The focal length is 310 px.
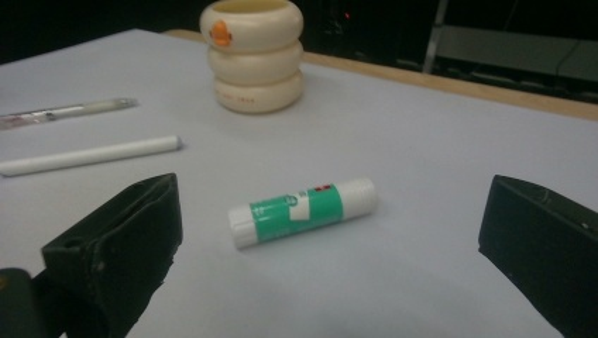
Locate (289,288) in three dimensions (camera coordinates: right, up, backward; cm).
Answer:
(-0.4, -6.7, -17.2)

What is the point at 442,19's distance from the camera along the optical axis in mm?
1495

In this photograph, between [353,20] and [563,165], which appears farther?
[353,20]

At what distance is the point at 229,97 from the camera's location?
12.51 inches

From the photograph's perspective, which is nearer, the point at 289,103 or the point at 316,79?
the point at 289,103

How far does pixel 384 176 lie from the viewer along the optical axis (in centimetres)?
24.5

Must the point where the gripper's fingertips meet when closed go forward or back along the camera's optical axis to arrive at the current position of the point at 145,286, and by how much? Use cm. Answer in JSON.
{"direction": "back", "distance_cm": 4.5}

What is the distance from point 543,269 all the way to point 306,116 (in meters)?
0.270

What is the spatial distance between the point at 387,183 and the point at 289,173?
0.077m

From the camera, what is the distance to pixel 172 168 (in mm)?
259

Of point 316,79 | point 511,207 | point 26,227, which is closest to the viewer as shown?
point 511,207

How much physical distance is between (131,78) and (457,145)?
0.408 m

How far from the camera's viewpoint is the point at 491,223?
0.084 meters

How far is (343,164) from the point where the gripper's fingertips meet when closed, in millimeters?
150

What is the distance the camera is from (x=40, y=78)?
419 millimetres

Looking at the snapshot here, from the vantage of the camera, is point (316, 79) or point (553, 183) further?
point (316, 79)

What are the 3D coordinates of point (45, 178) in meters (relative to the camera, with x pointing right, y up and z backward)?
(-0.210, -0.007, -0.253)

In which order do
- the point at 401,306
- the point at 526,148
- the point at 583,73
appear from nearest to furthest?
the point at 401,306, the point at 526,148, the point at 583,73

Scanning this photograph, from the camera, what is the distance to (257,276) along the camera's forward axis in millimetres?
178

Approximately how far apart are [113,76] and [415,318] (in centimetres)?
45.9

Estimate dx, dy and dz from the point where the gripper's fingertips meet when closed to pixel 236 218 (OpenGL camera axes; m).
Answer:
(-0.046, -0.021, -0.070)

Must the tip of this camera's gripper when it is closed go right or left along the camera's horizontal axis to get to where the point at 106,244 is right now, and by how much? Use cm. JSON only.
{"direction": "left", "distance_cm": 4.4}

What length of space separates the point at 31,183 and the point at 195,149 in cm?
13.1

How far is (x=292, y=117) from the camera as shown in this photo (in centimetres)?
32.2

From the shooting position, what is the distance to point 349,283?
174 mm

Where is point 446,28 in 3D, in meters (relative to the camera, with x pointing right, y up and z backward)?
(0.750, 0.713, -1.533)

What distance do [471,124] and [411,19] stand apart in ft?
4.981
